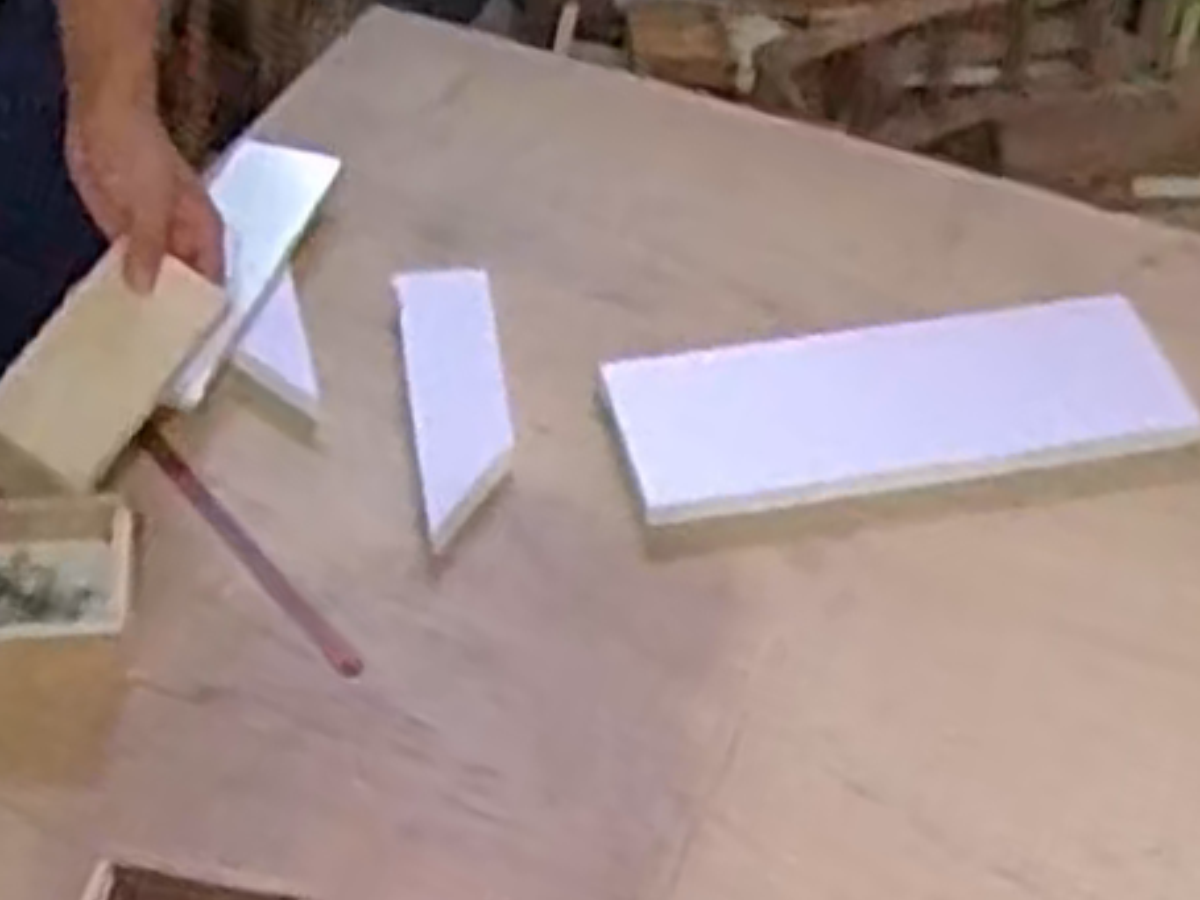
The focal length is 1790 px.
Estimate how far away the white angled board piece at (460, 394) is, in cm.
105.7
